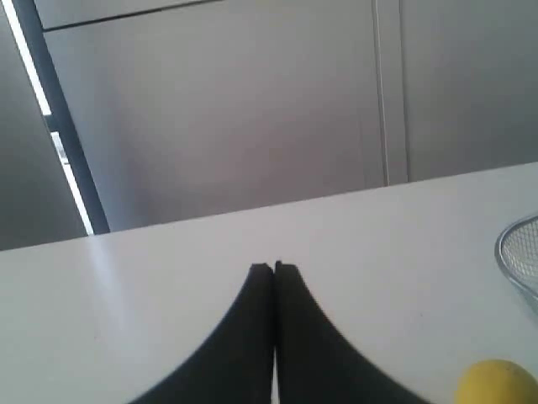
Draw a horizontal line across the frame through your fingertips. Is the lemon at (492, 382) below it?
Yes.
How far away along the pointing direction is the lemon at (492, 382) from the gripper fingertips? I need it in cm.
I'd say 11.1 cm.
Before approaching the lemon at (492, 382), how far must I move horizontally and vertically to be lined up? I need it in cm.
That's 14.6 cm right and 14.7 cm down.
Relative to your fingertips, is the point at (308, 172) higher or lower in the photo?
The point at (308, 172) is higher in the photo.
